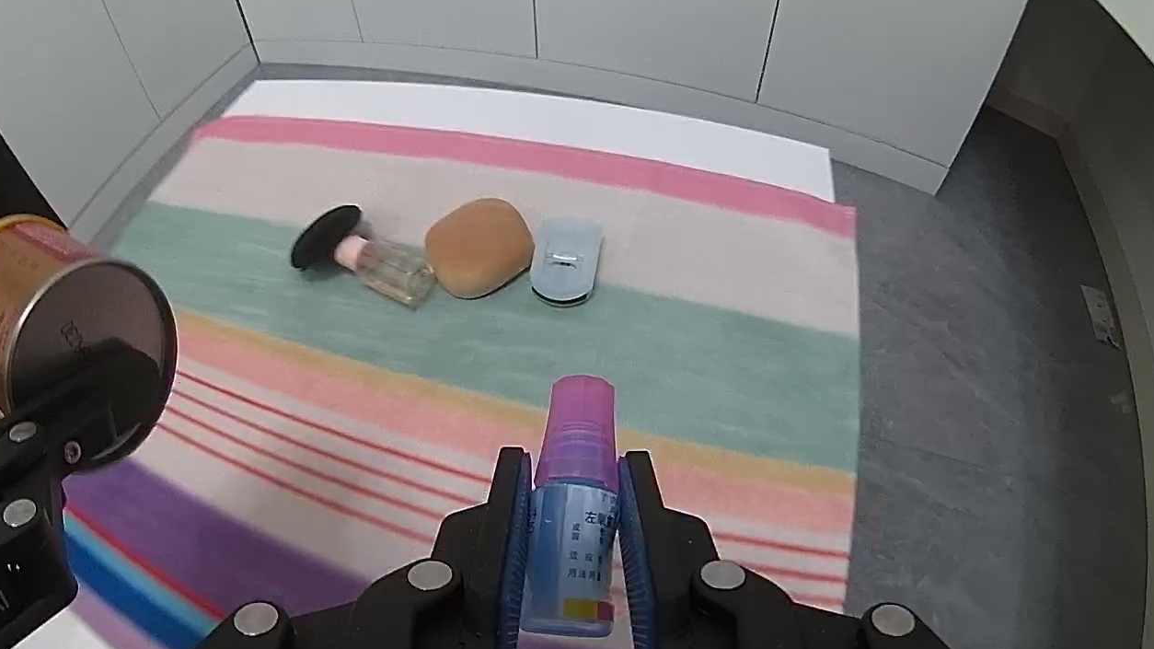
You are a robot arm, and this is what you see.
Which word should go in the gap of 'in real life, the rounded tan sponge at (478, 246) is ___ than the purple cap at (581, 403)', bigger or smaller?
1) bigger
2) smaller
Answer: 1
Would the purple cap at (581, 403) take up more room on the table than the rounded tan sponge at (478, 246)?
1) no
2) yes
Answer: 1
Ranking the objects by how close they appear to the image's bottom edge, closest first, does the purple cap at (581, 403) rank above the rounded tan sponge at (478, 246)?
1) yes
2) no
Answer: 1
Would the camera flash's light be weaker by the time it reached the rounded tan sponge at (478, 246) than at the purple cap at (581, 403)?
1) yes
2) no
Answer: 1
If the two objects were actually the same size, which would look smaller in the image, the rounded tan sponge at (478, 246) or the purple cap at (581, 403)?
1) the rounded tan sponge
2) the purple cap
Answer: 1
